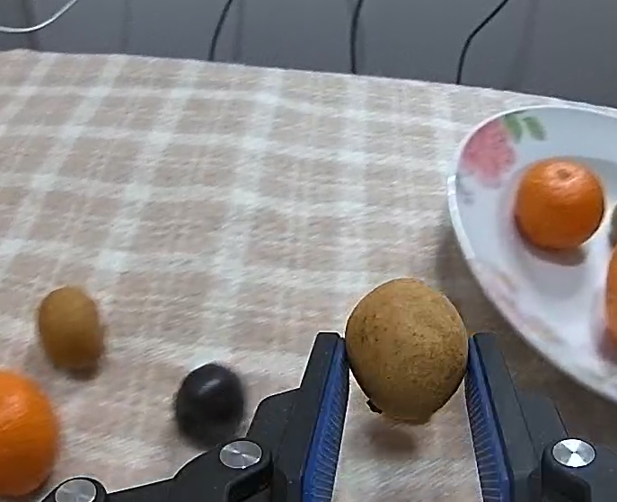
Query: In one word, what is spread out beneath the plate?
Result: Tablecloth
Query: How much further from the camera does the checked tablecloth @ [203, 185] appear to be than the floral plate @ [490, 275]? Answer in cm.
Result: 6.3 centimeters
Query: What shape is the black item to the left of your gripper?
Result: It is round, like a ball.
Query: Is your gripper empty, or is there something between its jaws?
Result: There is a brown fruit between the jaws.
